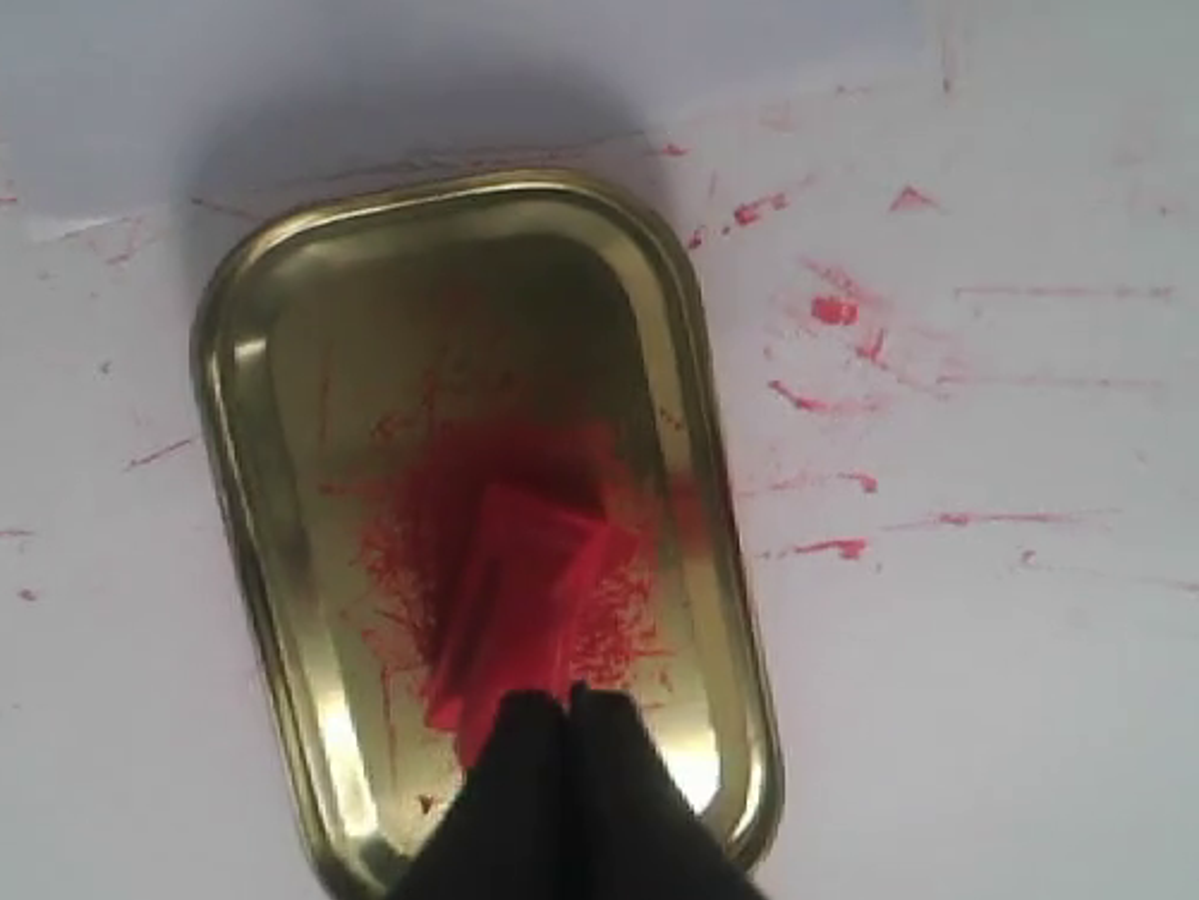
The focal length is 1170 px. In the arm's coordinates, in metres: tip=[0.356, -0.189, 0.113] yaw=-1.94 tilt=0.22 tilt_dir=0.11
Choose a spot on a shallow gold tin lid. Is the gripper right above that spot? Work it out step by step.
Shallow gold tin lid: pixel (379, 319)
Going straight down, the gripper lands at: (606, 581)
Error right in the image ≈ -0.041 m
Error up in the image ≈ 0.042 m
Image right, in the arm's axes = (cos(yaw), sin(yaw)) = (cos(-1.94), sin(-1.94)) = (-0.361, -0.933)
Image up, in the arm's axes = (-sin(yaw), cos(yaw)) = (0.933, -0.361)
Move = error right × image right + error up × image up = -0.041 × (-0.361, -0.933) + 0.042 × (0.933, -0.361) = (0.054, 0.023) m
New position = tip + move = (0.356, -0.189) + (0.054, 0.023) = (0.410, -0.166) m
Length of the move = √(0.054² + 0.023²) = 0.059 m
Lined up (within 0.02 m)? 0.059 ≥ 0.02, so no
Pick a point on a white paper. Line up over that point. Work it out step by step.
White paper: pixel (166, 73)
Going straight down, the gripper lands at: (606, 581)
Error right in the image ≈ -0.077 m
Error up in the image ≈ 0.083 m
Image right, in the arm's axes = (cos(yaw), sin(yaw)) = (cos(-1.94), sin(-1.94)) = (-0.361, -0.933)
Image up, in the arm's axes = (-sin(yaw), cos(yaw)) = (0.933, -0.361)
Move = error right × image right + error up × image up = -0.077 × (-0.361, -0.933) + 0.083 × (0.933, -0.361) = (0.105, 0.042) m
New position = tip + move = (0.356, -0.189) + (0.105, 0.042) = (0.461, -0.147) m
Length of the move = √(0.105² + 0.042²) = 0.113 m
Lined up before moving (within 0.02 m)? 0.113 ≥ 0.02, so no
